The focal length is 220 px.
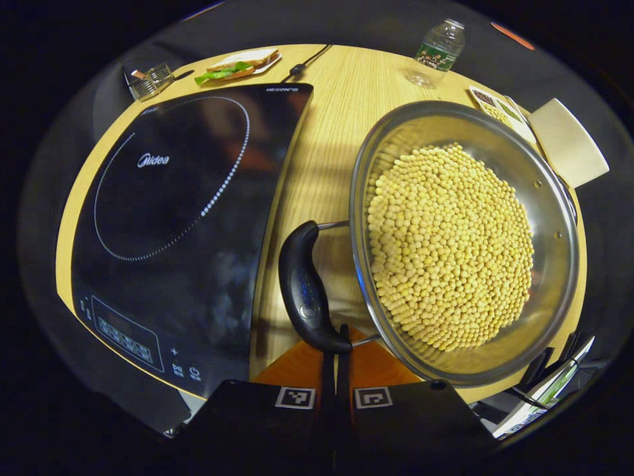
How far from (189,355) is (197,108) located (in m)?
0.269

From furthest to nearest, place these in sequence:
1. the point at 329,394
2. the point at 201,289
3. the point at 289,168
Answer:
1. the point at 289,168
2. the point at 201,289
3. the point at 329,394

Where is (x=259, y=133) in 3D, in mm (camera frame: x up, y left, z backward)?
(99, 50, -151)

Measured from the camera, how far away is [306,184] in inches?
6.93

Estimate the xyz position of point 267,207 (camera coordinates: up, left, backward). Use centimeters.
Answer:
(2.4, 3.4, -13.8)

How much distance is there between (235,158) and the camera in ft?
0.479

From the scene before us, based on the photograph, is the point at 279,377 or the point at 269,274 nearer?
the point at 279,377

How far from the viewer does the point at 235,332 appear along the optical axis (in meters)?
0.120

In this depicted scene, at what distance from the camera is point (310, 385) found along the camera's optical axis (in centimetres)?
7.6

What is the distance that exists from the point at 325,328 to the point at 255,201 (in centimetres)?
10.3

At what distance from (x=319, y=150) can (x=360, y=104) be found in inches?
3.76

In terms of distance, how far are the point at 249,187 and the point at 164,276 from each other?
0.329ft

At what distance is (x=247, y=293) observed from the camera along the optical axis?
126 millimetres

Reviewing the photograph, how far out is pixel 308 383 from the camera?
0.255ft

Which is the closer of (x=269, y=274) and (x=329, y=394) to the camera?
(x=329, y=394)

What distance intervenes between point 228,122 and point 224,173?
67 mm

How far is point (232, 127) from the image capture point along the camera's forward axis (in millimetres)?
153

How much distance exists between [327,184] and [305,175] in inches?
0.85

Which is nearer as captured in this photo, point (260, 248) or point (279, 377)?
point (279, 377)

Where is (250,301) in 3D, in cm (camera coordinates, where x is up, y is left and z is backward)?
(-4.6, 4.4, -12.5)

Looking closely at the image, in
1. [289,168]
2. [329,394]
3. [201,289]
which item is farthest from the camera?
[289,168]

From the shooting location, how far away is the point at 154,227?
0.435 ft

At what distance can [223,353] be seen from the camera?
116 millimetres
